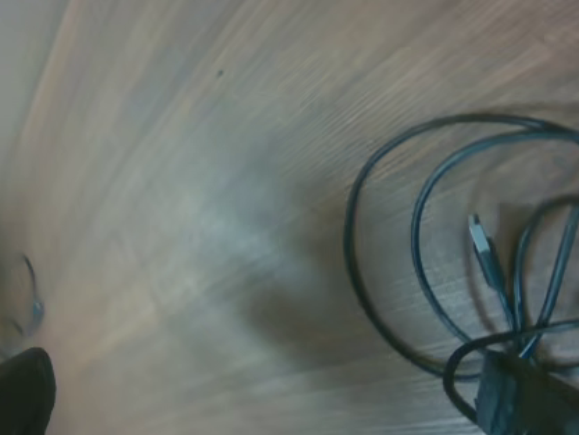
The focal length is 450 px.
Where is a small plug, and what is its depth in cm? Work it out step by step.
Pixel: (482, 243)
Edge pixels: (471, 214), (500, 291)
Apparent size = √((500 - 471)² + (291 - 214)²) = 82 px
True size ≈ 3.4 cm
Distance = focal length × true size / apparent size = 450 × 3.4 / 82 = 18.7 cm
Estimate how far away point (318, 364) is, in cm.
27.2
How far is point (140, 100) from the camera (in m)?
0.410
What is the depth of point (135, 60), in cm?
41.1
